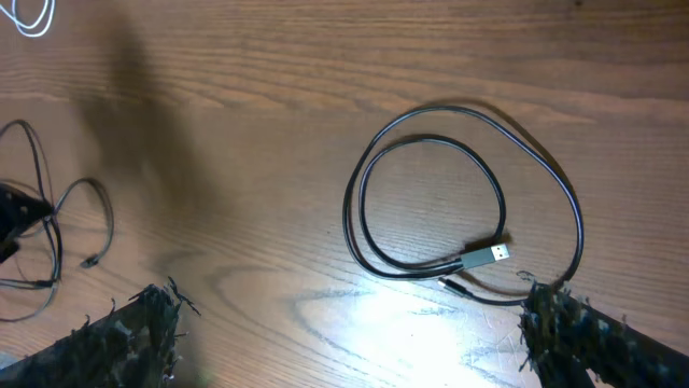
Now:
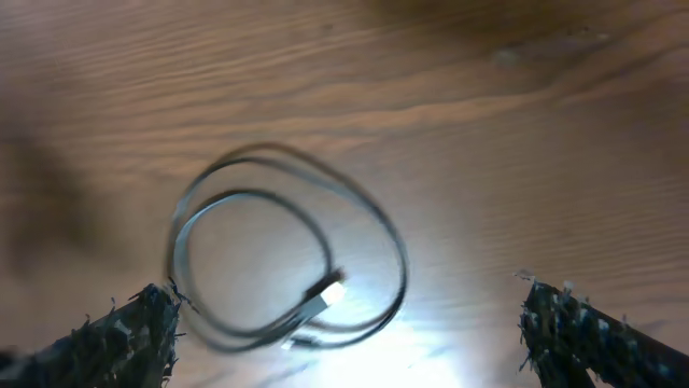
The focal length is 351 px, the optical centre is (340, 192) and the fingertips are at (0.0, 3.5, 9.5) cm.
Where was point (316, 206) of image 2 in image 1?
[505, 170]
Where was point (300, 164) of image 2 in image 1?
[507, 126]
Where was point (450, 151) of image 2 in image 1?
[673, 151]
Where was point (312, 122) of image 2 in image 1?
[530, 90]
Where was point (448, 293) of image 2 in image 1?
[617, 292]
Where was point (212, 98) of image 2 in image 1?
[438, 48]
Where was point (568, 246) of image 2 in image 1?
out of view
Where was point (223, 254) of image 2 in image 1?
[401, 189]
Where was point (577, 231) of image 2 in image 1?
out of view
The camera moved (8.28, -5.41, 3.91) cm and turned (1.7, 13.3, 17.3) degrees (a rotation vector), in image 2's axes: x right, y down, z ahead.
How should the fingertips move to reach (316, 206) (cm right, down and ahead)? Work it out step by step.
Same point in image 1: (505, 170)
Lens distortion: small
Without the rotation = (505, 170) rotated by (-1.7, -13.3, -17.3) degrees = (404, 149)
Shift in x = 404 - 316 = 88 px
Pixels from centre = 404 - 340 = 64 px
Depth = (focal length × move right - pixels from centre × move ahead) / shift = (351 × 8.28 - 64 × 3.91) / 88 = (2906.28 - 250.24) / 88 = 2656.04 / 88 = 30.2 cm
Right of the camera = (x - centre x) × depth / focal length = (316 - 340) × 30.2 / 351 = -2.1 cm
Down from the camera = (y - centre y) × depth / focal length = (206 - 192) × 30.2 / 351 = 1.2 cm
Offset = (right, down, depth) - fingertips = (-2.1, 1.2, 30.2) - (0.0, 3.5, 9.5) = (-2.1, -2.3, 20.7) cm
Between the fingers? no
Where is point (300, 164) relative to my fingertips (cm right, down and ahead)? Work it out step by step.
Same point in image 1: (507, 126)
Lens distortion: small
Without the rotation = (507, 126) rotated by (-1.7, -13.3, -17.3) degrees = (393, 109)
Shift in x = 393 - 300 = 93 px
Pixels from centre = 393 - 340 = 53 px
Depth = (focal length × move right - pixels from centre × move ahead) / shift = (351 × 8.28 - 53 × 3.91) / 93 = (2906.28 - 207.23) / 93 = 2699.05 / 93 = 29.0 cm
Right of the camera = (x - centre x) × depth / focal length = (300 - 340) × 29.0 / 351 = -3.3 cm
Down from the camera = (y - centre y) × depth / focal length = (164 - 192) × 29.0 / 351 = -2.3 cm
Offset = (right, down, depth) - fingertips = (-3.3, -2.3, 29.0) - (0.0, 3.5, 9.5) = (-3.3, -5.8, 19.5) cm
Between the fingers? no
